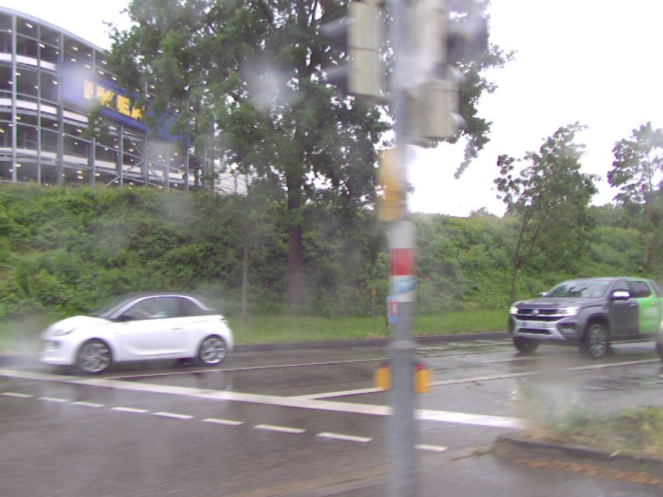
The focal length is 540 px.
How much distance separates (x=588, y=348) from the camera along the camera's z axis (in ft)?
42.3

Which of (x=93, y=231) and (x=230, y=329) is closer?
(x=230, y=329)

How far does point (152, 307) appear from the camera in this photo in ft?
32.7

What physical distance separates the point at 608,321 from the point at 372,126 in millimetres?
12150

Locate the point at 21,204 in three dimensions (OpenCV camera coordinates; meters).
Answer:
(-14.30, -1.98, 23.49)

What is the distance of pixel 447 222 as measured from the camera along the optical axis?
127ft

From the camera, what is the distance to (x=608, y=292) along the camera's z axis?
13.4 metres

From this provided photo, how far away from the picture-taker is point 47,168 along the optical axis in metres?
60.8

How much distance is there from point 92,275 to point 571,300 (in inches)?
593

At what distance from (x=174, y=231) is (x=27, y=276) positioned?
9.77 metres

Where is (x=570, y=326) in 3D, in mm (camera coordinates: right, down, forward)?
(5219, 1683, 12705)

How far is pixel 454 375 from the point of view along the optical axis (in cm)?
911

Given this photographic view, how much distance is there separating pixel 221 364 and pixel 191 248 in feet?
46.5

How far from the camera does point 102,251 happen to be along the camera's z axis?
21.3 m

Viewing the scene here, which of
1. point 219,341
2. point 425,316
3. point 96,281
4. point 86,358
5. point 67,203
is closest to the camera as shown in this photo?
point 86,358

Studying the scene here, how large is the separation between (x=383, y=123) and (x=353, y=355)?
4.15 feet

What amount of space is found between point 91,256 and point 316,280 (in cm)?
1079

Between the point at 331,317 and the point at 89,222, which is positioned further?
the point at 89,222

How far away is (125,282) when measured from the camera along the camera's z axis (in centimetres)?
1943

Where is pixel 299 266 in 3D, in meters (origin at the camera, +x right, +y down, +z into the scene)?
(-1.46, 0.80, 23.94)

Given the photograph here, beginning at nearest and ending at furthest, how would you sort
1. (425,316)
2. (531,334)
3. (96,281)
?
(531,334) → (96,281) → (425,316)

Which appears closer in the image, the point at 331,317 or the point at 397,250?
the point at 397,250

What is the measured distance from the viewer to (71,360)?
8.92 metres
